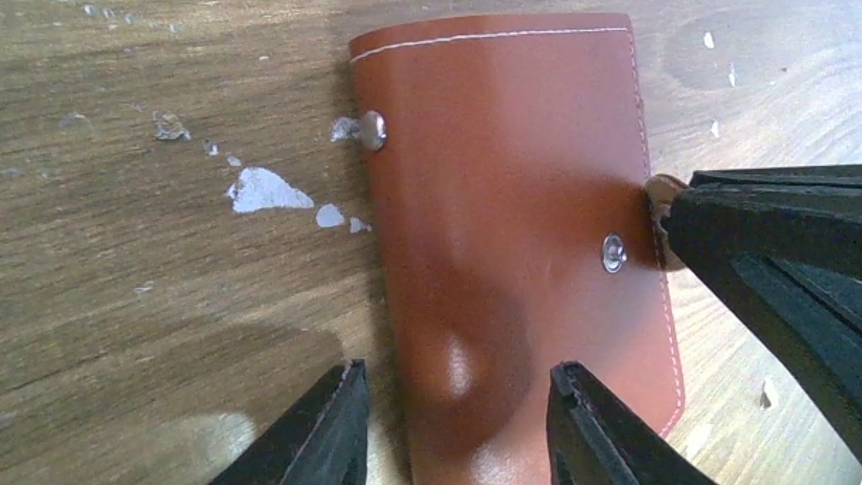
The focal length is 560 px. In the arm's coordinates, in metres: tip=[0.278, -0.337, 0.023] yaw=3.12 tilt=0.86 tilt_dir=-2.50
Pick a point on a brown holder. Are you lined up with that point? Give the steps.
Brown holder: at (512, 165)
Going straight down, the gripper lands at: (456, 399)
Error right in the picture ≈ 0.010 m
Error up in the picture ≈ 0.040 m
Picture right, in the arm's axes = (cos(yaw), sin(yaw)) = (cos(3.12), sin(3.12)) = (-1.000, 0.022)
Picture up, in the arm's axes = (-sin(yaw), cos(yaw)) = (-0.022, -1.000)
Move = error right × picture right + error up × picture up = 0.010 × (-1.000, 0.022) + 0.040 × (-0.022, -1.000) = (-0.011, -0.040) m
New position = tip + move = (0.278, -0.337) + (-0.011, -0.040) = (0.267, -0.377) m
Distance to move = √((-0.011)² + (-0.040)²) = 0.041 m
Lined up (within 0.02 m)? 0.041 ≥ 0.02, so no
